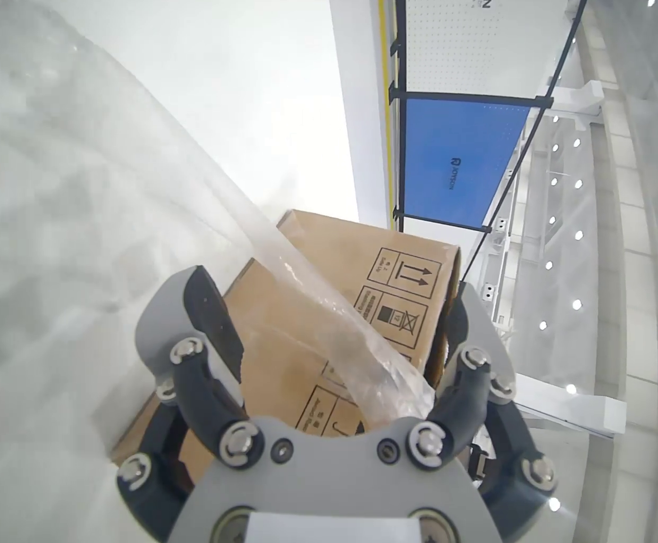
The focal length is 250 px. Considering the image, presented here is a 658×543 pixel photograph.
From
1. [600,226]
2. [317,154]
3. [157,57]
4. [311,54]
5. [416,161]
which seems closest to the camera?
[157,57]

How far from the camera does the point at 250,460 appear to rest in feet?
0.179

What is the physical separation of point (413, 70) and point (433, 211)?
139.0 cm

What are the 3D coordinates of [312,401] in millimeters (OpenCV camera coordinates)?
(-10, 78, 150)

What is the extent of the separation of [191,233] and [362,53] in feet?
5.728

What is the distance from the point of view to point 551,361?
15.757 feet

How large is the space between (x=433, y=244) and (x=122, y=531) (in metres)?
0.330

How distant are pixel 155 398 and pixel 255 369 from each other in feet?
0.250

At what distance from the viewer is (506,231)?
5674 mm

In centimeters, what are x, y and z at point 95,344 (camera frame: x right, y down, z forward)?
(-13.0, 4.1, 13.5)

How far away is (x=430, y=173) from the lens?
7.748 feet

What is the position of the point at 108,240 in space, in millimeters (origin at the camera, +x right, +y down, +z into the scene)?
(-116, -16, 130)

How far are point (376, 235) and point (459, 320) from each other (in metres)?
0.123

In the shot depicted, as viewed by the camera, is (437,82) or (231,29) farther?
(437,82)

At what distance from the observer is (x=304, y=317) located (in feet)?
0.599

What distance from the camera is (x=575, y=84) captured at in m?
4.670

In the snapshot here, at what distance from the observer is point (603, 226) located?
176.79 inches

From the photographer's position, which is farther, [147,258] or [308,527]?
[147,258]

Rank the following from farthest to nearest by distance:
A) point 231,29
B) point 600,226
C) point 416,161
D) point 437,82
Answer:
point 600,226 > point 416,161 > point 437,82 > point 231,29

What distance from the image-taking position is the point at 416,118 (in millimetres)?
1990

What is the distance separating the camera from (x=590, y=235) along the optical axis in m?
4.665

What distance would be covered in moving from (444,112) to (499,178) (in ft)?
2.532

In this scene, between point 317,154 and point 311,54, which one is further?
point 317,154
